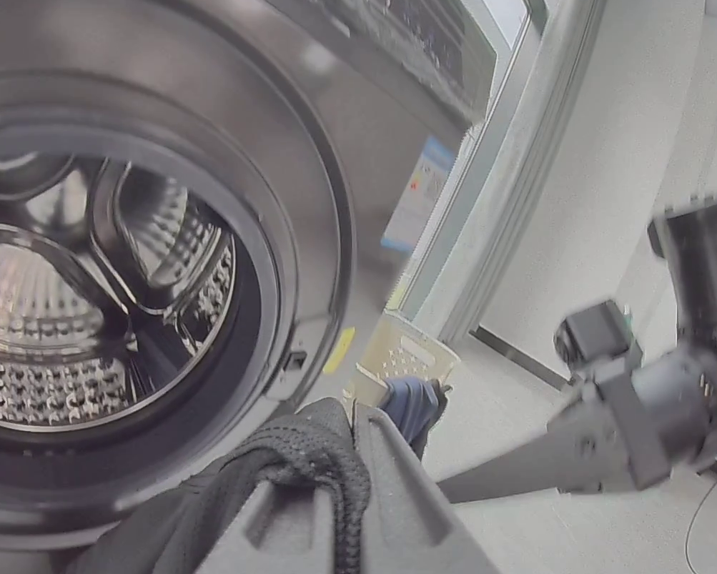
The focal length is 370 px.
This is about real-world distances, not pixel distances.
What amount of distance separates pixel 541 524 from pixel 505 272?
1.683 metres

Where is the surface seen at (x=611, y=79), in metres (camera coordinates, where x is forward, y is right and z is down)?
(1.893, 1.691, -1.266)

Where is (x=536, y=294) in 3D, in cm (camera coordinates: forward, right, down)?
(226.9, 113.2, 7.4)

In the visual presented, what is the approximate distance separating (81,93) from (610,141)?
2625 millimetres

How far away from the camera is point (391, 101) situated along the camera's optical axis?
25.8cm

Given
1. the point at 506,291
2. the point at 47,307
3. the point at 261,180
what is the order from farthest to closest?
the point at 506,291
the point at 47,307
the point at 261,180

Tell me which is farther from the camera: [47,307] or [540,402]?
[540,402]

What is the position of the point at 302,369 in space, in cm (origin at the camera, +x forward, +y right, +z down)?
(36.6, -5.5, 8.2)

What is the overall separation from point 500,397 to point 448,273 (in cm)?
67.9

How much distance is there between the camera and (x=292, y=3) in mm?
166

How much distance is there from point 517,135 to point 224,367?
189.3 centimetres

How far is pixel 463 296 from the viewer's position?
6.479ft

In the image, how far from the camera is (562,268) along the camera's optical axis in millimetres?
2168

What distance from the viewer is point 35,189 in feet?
1.080

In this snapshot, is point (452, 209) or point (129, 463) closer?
point (129, 463)

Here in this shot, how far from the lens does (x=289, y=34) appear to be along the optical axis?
0.582ft

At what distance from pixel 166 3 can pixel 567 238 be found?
246.2 centimetres

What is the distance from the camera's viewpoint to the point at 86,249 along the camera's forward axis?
1.363 feet

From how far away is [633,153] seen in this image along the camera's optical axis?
187.5 cm

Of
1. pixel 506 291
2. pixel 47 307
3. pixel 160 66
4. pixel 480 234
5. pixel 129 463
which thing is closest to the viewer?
pixel 160 66

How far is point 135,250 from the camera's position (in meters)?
0.478

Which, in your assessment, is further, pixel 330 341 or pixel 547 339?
pixel 547 339

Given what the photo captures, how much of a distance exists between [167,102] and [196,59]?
2.8cm
